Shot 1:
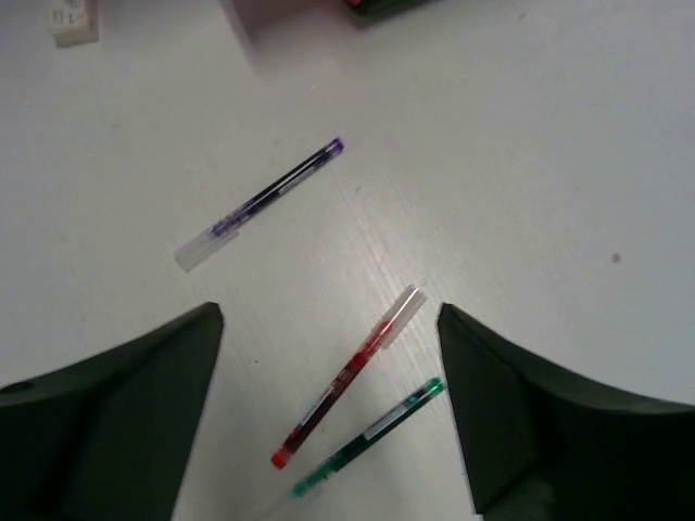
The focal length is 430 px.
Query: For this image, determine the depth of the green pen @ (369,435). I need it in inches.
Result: 10.3 inches
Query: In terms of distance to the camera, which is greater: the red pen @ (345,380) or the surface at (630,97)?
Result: the surface at (630,97)
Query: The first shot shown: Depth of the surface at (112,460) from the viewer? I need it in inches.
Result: 3.2 inches
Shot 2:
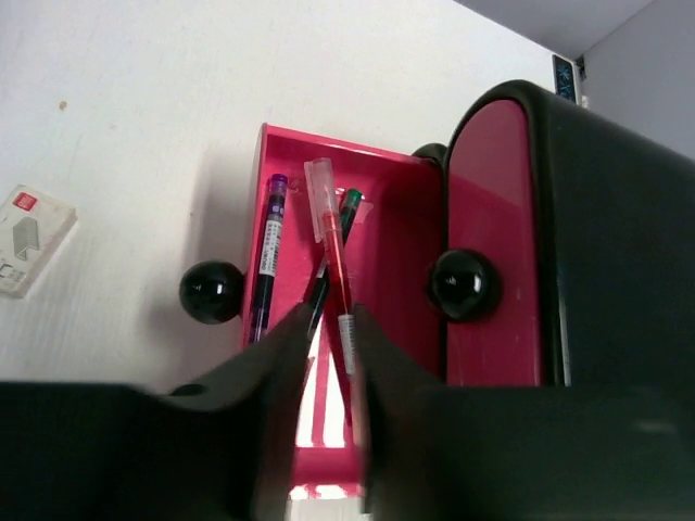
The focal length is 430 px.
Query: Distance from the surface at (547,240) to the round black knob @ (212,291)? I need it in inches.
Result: 5.4 inches
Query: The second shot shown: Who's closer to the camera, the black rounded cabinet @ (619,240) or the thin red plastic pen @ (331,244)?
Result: the black rounded cabinet
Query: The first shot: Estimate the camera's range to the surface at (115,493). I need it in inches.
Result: 3.3 inches
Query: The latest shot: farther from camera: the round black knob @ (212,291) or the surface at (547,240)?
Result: the round black knob @ (212,291)
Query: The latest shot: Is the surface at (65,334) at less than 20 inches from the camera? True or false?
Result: true
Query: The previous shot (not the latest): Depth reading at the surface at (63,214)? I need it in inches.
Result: 11.8 inches
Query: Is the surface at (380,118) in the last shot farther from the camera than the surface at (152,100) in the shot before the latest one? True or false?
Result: true
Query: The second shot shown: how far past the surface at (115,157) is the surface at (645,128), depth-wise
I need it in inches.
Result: 7.8 inches
